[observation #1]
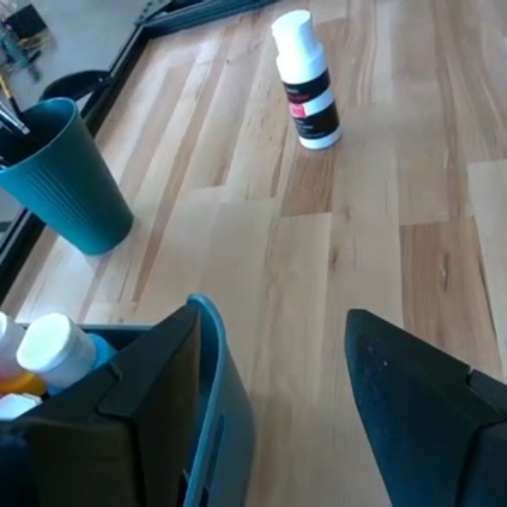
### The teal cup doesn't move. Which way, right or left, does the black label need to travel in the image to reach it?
Left.

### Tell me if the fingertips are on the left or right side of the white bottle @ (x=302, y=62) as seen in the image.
Left.

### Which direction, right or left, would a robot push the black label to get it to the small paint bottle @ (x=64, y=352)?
Left.

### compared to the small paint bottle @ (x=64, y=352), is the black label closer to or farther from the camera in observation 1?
Farther.

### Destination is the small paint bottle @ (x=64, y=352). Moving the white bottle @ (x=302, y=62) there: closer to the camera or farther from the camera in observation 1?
Closer.

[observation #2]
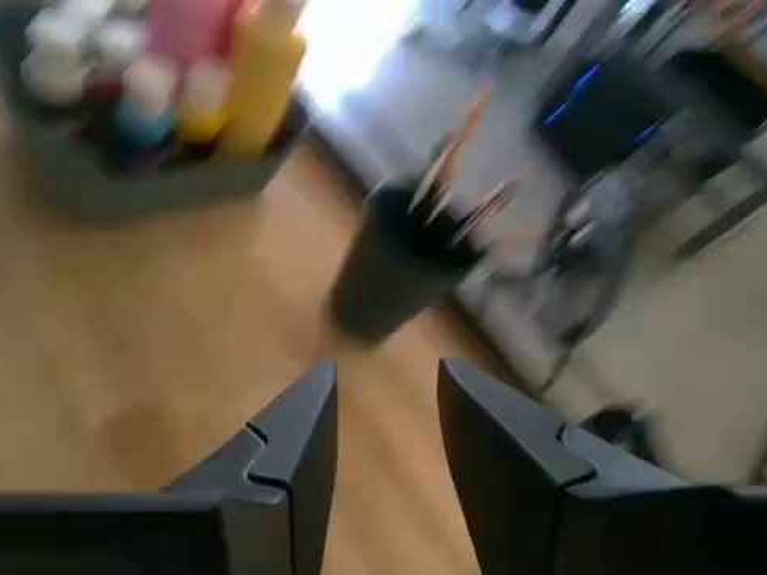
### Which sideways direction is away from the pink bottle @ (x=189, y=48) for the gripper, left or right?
Right.

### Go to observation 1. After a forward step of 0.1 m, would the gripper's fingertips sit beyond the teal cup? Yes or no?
No.

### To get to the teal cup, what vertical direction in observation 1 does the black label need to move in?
Down.

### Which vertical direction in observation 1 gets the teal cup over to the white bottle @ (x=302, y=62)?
Up.

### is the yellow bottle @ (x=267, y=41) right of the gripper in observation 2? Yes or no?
No.

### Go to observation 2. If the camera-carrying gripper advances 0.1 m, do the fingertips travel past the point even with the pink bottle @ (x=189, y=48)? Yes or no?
No.

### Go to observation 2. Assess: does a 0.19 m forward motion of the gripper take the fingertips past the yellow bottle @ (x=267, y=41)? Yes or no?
No.

